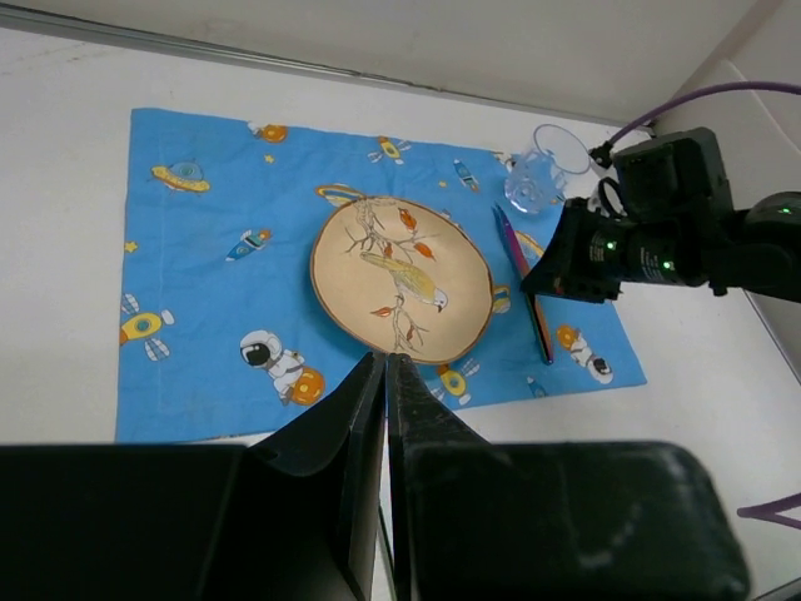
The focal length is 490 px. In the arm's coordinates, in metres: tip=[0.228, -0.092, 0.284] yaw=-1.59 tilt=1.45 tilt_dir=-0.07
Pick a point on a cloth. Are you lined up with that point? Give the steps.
Cloth: pixel (232, 347)
Spot straight below the gripper: (272, 510)
Offset right in the image ≈ -0.052 m
Offset up in the image ≈ 0.130 m
Image right, in the arm's axes = (cos(yaw), sin(yaw)) = (cos(-1.59), sin(-1.59)) = (-0.019, -1.000)
Image up, in the arm's axes = (-sin(yaw), cos(yaw)) = (1.000, -0.019)
Move = offset right · image right + offset up · image up = -0.052 · (-0.019, -1.000) + 0.130 · (1.000, -0.019) = (0.131, 0.050) m
Goal = tip + move = (0.228, -0.092) + (0.131, 0.050) = (0.359, -0.042) m
Length of the move = √(0.131² + 0.050²) = 0.140 m
Lined up (within 0.02 m)? 0.140 ≥ 0.02, so no
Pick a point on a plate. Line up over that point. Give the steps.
Plate: pixel (402, 278)
Spot straight below the gripper: (272, 510)
Offset right in the image ≈ 0.103 m
Offset up in the image ≈ 0.233 m
Image right, in the arm's axes = (cos(yaw), sin(yaw)) = (cos(-1.59), sin(-1.59)) = (-0.019, -1.000)
Image up, in the arm's axes = (-sin(yaw), cos(yaw)) = (1.000, -0.019)
Move = offset right · image right + offset up · image up = 0.103 · (-0.019, -1.000) + 0.233 · (1.000, -0.019) = (0.231, -0.107) m
Goal = tip + move = (0.228, -0.092) + (0.231, -0.107) = (0.459, -0.199) m
Length of the move = √(0.231² + (-0.107)²) = 0.255 m
Already lined up (within 0.02 m)? 0.255 ≥ 0.02, so no
